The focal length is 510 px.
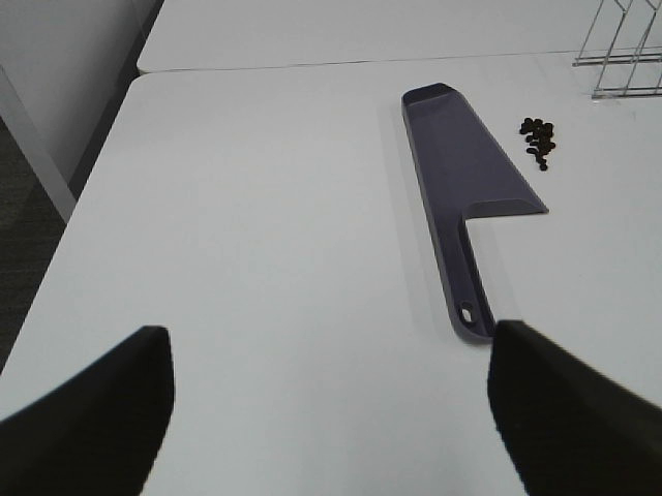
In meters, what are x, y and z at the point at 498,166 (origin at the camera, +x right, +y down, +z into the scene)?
(0.171, -0.059, 0.518)

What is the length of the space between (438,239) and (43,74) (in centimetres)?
45.8

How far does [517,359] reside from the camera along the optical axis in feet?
0.35

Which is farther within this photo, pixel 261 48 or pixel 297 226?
pixel 261 48

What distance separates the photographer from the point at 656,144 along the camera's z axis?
1.759 feet

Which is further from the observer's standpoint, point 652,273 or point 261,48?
point 261,48

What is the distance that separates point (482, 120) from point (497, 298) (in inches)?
9.58

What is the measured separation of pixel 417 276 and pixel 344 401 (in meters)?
0.13

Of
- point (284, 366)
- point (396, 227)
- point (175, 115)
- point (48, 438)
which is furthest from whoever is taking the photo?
point (175, 115)

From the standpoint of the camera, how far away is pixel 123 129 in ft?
1.98

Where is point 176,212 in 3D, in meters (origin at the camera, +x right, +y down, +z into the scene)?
(-0.152, -0.013, 0.507)

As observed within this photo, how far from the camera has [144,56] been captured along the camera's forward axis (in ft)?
2.35

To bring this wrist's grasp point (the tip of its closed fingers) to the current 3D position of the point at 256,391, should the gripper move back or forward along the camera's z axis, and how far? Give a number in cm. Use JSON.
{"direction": "forward", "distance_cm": 25.5}

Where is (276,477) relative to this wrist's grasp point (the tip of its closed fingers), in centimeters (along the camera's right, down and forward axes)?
(-3.4, 13.2, 21.3)

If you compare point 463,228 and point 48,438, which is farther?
point 463,228

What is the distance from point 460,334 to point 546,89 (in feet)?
1.19

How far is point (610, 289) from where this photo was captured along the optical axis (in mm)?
419

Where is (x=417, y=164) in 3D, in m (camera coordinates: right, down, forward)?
(0.091, -0.062, 0.525)

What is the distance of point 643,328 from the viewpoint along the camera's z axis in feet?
1.29

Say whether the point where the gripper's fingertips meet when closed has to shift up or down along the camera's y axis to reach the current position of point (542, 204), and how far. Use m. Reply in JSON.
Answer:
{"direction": "up", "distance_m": 0.052}

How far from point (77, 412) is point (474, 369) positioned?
13.34 inches

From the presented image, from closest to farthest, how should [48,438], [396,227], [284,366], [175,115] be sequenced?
[48,438] < [284,366] < [396,227] < [175,115]

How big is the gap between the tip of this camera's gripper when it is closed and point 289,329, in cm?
29.4

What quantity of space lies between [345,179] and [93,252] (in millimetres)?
252

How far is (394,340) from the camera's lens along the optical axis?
39.7cm

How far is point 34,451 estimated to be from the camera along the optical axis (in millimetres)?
70

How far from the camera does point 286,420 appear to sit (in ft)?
1.18
